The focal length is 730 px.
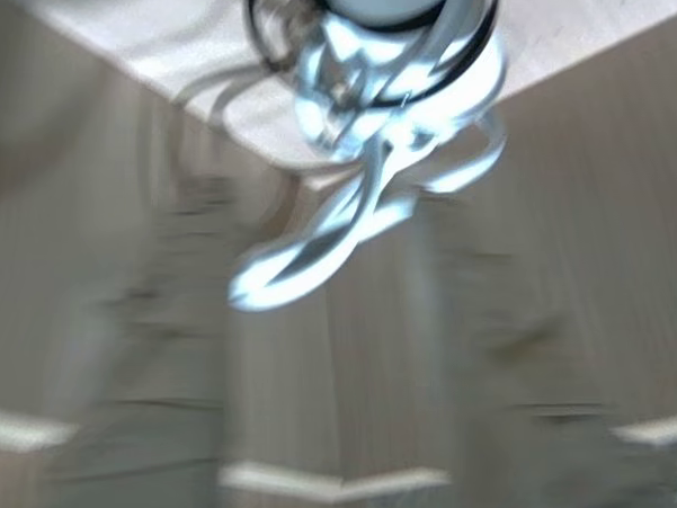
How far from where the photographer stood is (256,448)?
0.217 meters

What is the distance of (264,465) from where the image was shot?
8.55 inches

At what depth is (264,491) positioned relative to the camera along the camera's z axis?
9.00 inches

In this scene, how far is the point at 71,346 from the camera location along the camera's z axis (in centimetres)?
17.7
